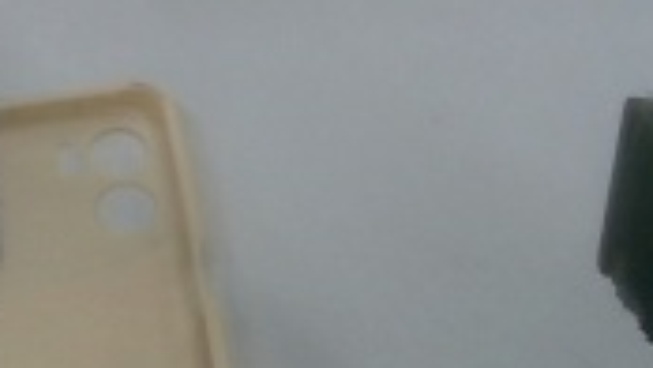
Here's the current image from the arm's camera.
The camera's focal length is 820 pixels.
Depth of pixel column 238, row 185 from the viewer? -> Roughly 24.1 cm
Now determine: pixel column 583, row 260 or pixel column 425, row 50, which is farther from the camera? -> Pixel column 425, row 50
What's the 3D distance pixel column 16, row 69 to pixel column 302, row 223? -> Roughly 10.9 cm
